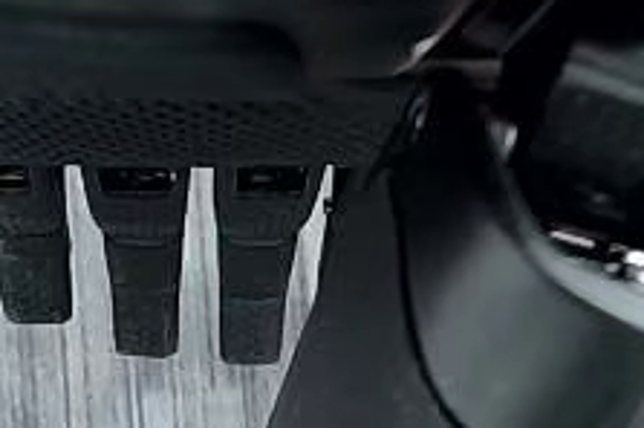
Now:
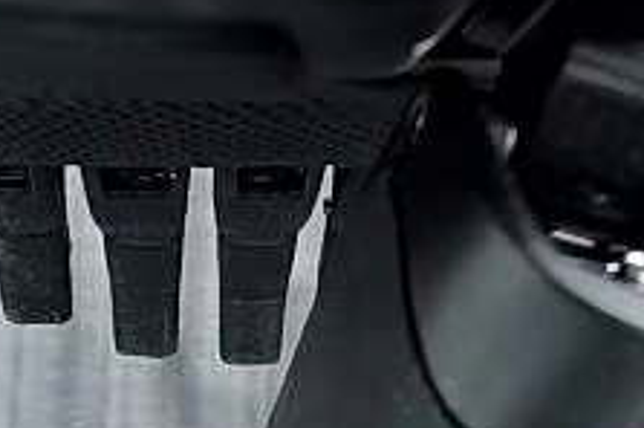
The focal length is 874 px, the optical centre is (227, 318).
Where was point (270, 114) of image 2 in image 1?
on the gripper
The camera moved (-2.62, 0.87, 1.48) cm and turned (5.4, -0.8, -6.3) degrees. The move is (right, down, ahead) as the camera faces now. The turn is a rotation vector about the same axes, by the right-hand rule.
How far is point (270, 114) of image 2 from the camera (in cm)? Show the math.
Same point in image 1: it moves with the camera, so can't triangulate
Estimated depth ≈ 8.6 cm
